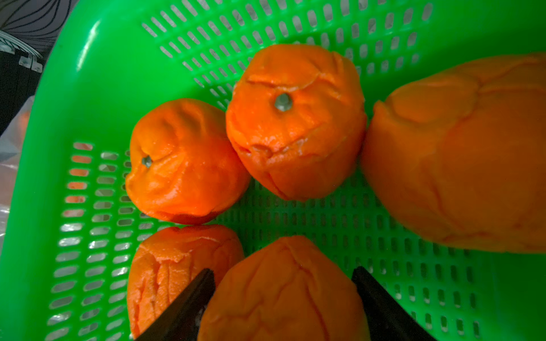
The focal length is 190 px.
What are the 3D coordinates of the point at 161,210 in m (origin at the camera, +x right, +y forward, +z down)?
(-0.063, 0.103, 0.021)

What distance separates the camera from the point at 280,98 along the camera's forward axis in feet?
0.250

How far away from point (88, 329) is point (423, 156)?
0.199 metres

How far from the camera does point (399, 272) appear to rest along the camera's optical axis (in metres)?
0.106

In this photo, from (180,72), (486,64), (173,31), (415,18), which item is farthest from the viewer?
(180,72)

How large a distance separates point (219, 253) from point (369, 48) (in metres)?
0.130

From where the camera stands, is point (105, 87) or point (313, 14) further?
point (105, 87)

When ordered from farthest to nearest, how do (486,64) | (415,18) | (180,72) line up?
1. (180,72)
2. (415,18)
3. (486,64)

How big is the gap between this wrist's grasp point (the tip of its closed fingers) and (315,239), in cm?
3.8

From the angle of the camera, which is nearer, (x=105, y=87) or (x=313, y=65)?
(x=313, y=65)

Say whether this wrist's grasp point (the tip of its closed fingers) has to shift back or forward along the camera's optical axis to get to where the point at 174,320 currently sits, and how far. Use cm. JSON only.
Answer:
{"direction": "back", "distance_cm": 2.4}

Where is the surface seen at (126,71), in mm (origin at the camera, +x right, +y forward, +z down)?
(-96, 121, -57)

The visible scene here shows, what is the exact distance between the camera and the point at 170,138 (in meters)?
0.098

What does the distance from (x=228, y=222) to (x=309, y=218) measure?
0.064 metres

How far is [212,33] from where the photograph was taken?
10.6 centimetres

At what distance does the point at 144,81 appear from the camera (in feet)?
0.418

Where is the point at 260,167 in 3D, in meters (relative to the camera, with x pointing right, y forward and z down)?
(-0.007, 0.081, -0.001)

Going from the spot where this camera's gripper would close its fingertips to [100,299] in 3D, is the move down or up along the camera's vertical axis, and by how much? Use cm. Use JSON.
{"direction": "down", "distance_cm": 2.9}

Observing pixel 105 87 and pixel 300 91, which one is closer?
pixel 300 91

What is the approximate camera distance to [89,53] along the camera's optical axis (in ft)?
0.358

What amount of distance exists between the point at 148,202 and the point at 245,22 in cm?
10.2

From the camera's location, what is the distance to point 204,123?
0.105 meters

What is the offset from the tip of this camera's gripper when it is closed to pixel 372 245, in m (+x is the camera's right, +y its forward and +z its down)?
(0.054, 0.017, -0.009)

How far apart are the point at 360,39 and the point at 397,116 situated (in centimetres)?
5.3

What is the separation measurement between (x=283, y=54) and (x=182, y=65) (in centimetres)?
8.1

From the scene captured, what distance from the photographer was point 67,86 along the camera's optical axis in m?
0.112

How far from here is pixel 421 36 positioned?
91 mm
